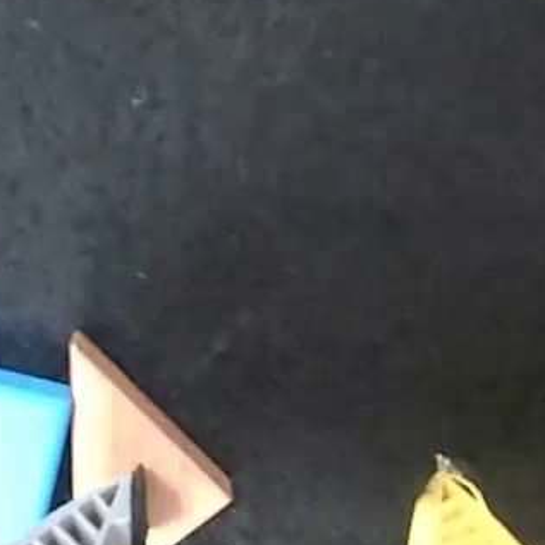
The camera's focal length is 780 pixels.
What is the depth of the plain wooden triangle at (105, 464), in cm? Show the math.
Physical span ~ 1.9 cm
Endpoints: (75, 495), (161, 409)
Apparent span = sqrt((161 - 75)**2 + (495 - 409)**2) = 122 px
Depth = focal length * physical span / apparent span = 780 * 1.9 / 122 = 12.1 cm
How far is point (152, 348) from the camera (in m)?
0.116
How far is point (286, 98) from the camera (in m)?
0.103
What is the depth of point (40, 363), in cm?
11.7
